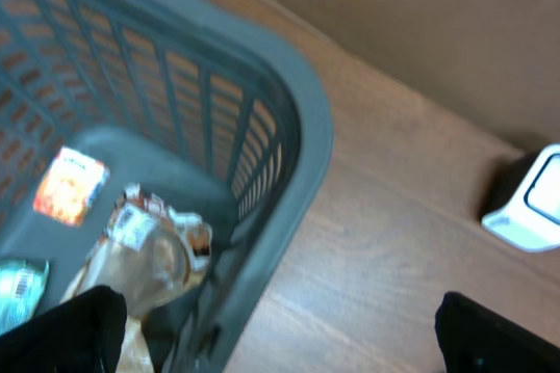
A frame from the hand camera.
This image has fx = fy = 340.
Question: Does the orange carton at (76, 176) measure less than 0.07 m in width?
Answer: Yes

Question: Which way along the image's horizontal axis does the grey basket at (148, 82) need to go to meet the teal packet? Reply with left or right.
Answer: Left

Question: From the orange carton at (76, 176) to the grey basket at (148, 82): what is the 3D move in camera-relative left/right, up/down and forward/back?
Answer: 0.120 m to the right; 0.075 m up; 0.100 m back

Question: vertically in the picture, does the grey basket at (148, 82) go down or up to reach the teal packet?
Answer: Down

